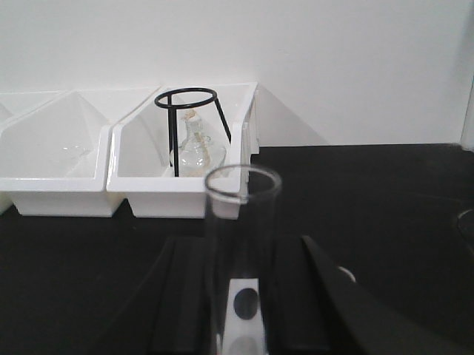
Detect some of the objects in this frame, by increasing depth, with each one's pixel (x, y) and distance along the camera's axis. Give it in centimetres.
- black ring stand: [172, 109], 44.8 cm
- white plastic bin: [140, 168], 48.2 cm
- clear glass flask: [198, 154], 49.5 cm
- white plastic bin: [54, 158], 54.5 cm
- white plastic bin: [13, 105], 63.9 cm

